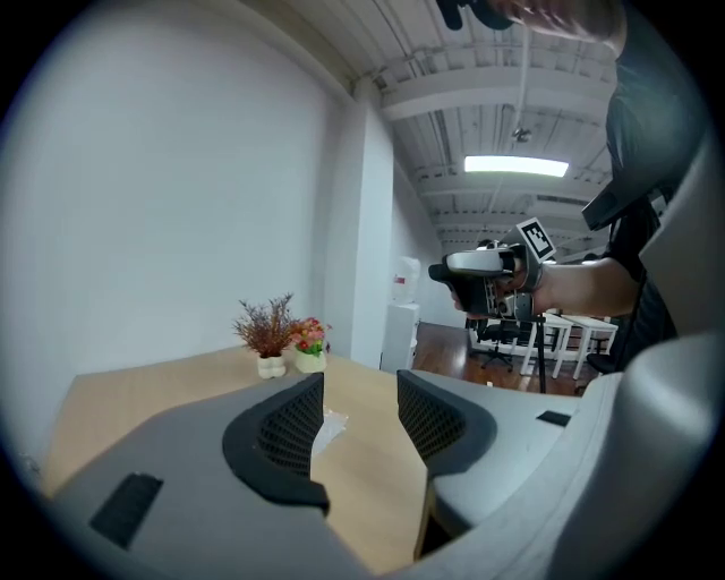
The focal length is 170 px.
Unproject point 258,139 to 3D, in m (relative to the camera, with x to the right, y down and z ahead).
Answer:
(-0.529, -0.784, 0.660)

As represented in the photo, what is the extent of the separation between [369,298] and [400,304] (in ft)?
1.888

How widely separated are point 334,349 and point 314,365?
0.634 m

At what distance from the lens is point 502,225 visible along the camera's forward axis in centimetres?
378.9

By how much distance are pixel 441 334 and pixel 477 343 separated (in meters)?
1.033

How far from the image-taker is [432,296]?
15.180 ft

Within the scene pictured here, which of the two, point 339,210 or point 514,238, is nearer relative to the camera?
point 514,238

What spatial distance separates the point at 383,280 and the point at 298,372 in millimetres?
1018

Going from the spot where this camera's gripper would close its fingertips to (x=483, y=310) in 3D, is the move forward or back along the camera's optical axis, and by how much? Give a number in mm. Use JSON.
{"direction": "forward", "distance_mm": 115}

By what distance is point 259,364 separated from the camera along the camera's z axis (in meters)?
0.492

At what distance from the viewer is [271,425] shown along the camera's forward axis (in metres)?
0.058

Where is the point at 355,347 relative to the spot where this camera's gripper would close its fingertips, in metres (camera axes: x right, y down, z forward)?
(-0.036, 0.353, 1.035)

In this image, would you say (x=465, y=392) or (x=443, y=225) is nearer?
(x=465, y=392)

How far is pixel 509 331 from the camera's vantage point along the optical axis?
1.915 metres

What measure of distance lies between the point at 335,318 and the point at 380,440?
890mm

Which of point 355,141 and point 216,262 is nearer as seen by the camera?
point 216,262

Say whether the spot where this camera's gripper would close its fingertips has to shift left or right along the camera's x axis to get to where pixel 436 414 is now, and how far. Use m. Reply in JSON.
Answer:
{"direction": "right", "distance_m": 0.031}

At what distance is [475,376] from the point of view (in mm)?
1912

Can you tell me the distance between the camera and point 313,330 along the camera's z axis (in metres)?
0.565

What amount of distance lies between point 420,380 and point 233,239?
893 mm

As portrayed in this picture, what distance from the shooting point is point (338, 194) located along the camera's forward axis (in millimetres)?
1151

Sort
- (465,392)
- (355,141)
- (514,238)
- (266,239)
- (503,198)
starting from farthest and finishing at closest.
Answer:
(503,198) > (355,141) > (266,239) > (514,238) > (465,392)

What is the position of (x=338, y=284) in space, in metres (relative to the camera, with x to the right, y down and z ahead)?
(-0.143, -0.022, 1.154)

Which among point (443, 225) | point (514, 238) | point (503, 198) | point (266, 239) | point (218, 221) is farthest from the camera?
point (443, 225)

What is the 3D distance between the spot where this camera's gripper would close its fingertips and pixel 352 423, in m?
0.380

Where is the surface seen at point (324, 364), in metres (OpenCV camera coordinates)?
(-0.128, 0.282, 0.601)

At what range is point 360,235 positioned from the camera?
1097 mm
